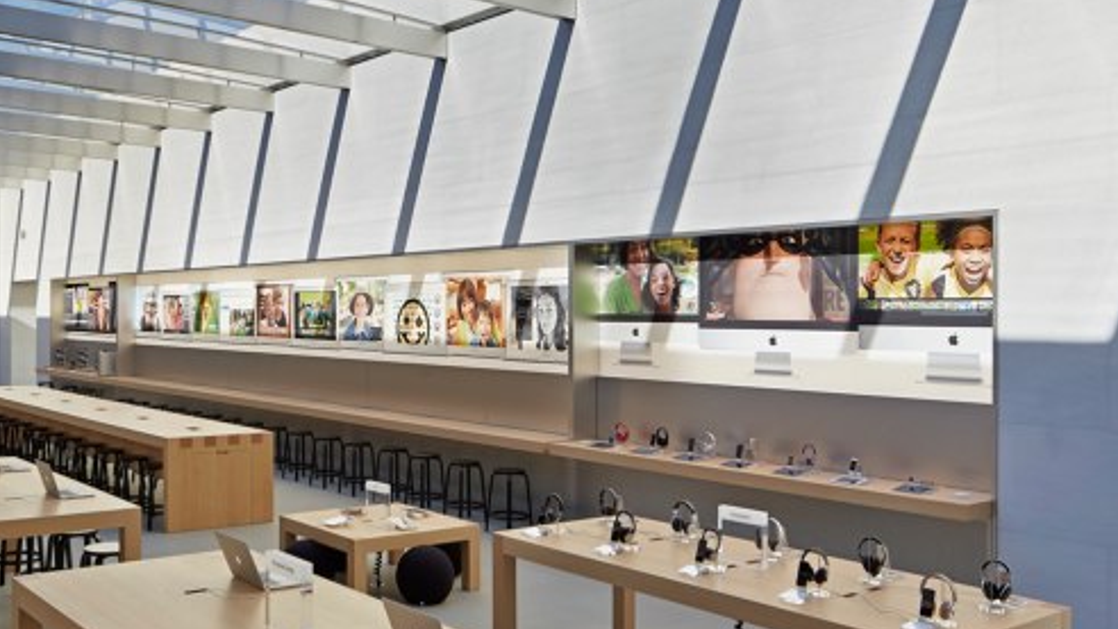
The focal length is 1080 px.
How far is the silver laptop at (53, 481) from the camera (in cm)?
589.8
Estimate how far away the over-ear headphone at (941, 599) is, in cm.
366.0
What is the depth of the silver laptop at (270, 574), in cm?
372.3
